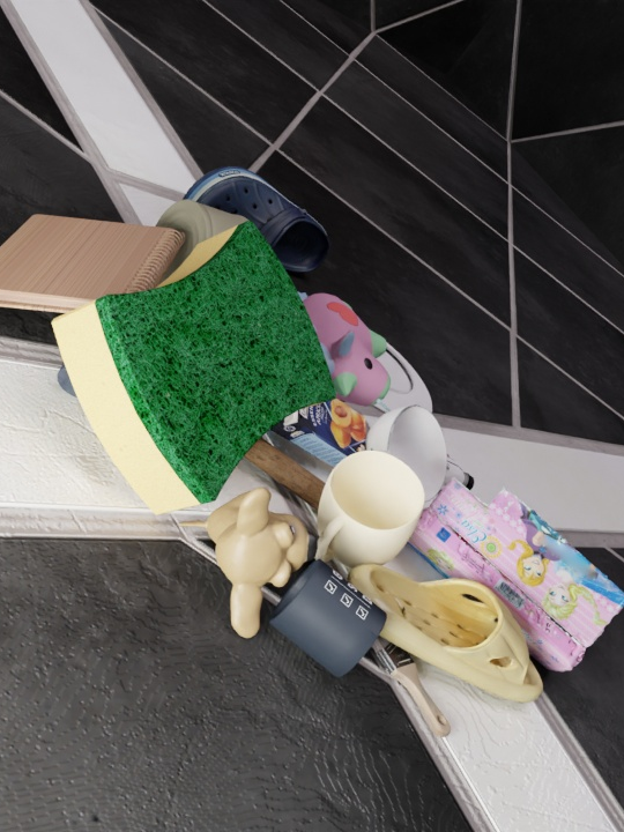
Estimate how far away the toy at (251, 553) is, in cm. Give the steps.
Opposite edges: (223, 504), (257, 632)
Actual size parallel to the image plane ≈ 11.7 cm
Apparent size = √((257 - 223)² + (632 - 504)²) = 132 px
Focal length ≈ 1060 px
Depth = focal length × actual size / apparent size = 1060 × 11.7 / 132 = 94.0 cm
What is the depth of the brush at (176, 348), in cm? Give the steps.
Opposite edges: (92, 430), (310, 319)
Actual size parallel to the image plane ≈ 22.6 cm
Apparent size = √((310 - 92)² + (430 - 319)²) = 245 px
Depth = focal length × actual size / apparent size = 1060 × 22.6 / 245 = 97.8 cm
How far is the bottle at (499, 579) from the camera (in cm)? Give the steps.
Opposite edges: (452, 542), (535, 614)
Actual size parallel to the image plane ≈ 12.7 cm
Apparent size = √((535 - 452)² + (614 - 542)²) = 110 px
Depth = focal length × actual size / apparent size = 1060 × 12.7 / 110 = 122.4 cm
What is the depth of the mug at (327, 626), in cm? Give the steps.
Opposite edges: (288, 584), (369, 650)
Actual size parallel to the image plane ≈ 9.4 cm
Apparent size = √((369 - 288)² + (650 - 584)²) = 104 px
Depth = focal length × actual size / apparent size = 1060 × 9.4 / 104 = 95.8 cm
